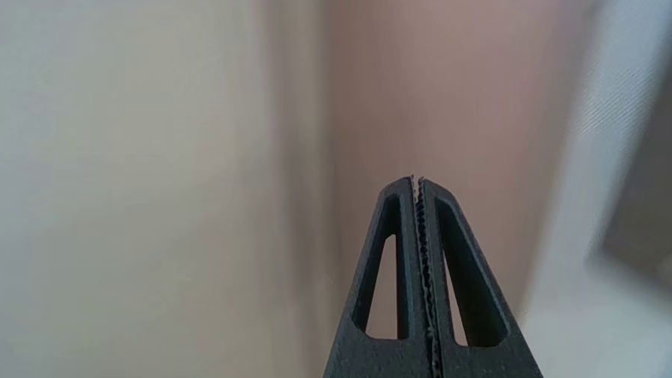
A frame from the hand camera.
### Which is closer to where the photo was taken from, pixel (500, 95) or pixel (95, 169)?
pixel (500, 95)

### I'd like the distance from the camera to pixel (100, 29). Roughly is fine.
37 cm

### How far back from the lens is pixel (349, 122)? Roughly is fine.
53 cm

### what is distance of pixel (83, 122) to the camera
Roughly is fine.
39 cm

